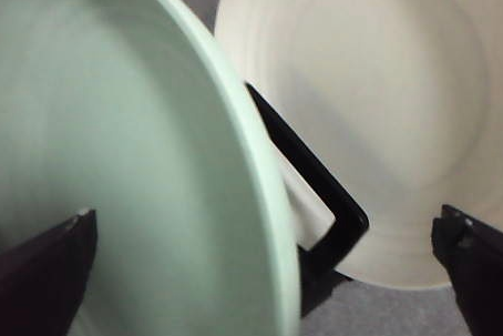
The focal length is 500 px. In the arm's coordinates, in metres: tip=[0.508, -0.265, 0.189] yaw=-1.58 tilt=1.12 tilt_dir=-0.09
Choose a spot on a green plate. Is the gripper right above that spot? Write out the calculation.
Green plate: at (117, 156)
Going straight down, the gripper lands at: (268, 224)
Offset right in the picture ≈ -0.053 m
Offset up in the picture ≈ 0.058 m
Picture right, in the arm's axes = (cos(yaw), sin(yaw)) = (cos(-1.58), sin(-1.58)) = (-0.009, -1.000)
Picture up, in the arm's axes = (-sin(yaw), cos(yaw)) = (1.000, -0.009)
Move = offset right * picture right + offset up * picture up = -0.053 * (-0.009, -1.000) + 0.058 * (1.000, -0.009) = (0.058, 0.052) m
Target = tip + move = (0.508, -0.265) + (0.058, 0.052) = (0.566, -0.213) m
Length of the move = sqrt(0.058^2 + 0.052^2) = 0.078 m
Lined up (within 0.02 m)? 0.078 >= 0.02, so no
